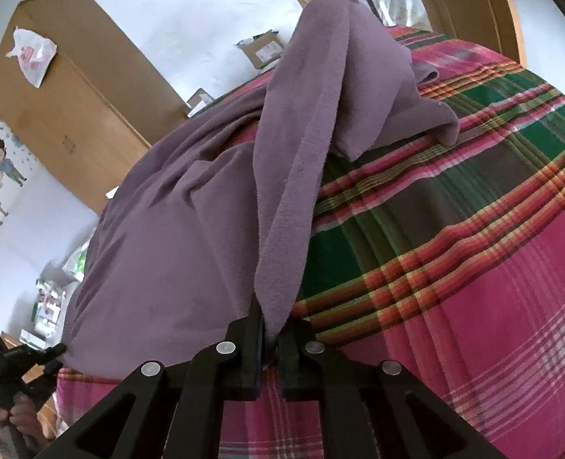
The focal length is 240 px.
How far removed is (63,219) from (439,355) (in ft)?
6.116

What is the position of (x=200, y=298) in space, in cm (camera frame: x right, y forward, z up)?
(-5.7, 16.0, -4.8)

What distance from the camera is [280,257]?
0.101 m

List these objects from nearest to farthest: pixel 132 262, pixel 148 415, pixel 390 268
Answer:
pixel 148 415
pixel 390 268
pixel 132 262

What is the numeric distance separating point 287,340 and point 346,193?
3.98 inches

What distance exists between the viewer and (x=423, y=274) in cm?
10.1

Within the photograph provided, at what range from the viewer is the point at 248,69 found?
1.229 metres

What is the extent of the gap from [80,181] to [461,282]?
1.758 meters

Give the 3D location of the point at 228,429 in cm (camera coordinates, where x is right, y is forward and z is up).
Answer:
(-2.8, 9.7, -10.9)

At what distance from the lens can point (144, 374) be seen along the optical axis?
59mm

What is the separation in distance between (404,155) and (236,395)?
164mm

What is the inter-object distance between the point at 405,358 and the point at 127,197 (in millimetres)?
443

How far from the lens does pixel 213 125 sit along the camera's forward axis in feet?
1.034

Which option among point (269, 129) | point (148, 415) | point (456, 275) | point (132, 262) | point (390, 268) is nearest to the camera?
point (148, 415)

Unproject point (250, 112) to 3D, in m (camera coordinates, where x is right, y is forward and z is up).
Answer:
(-0.041, 0.294, 0.154)

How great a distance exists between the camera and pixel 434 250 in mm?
104

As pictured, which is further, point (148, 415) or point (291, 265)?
point (291, 265)

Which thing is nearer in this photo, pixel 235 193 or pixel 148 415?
pixel 148 415

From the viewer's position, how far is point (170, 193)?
27.1 cm

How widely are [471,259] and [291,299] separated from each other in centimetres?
8.8

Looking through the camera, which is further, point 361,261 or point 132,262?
point 132,262

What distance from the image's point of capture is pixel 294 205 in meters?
0.104

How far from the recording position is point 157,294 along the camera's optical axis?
18.7 cm
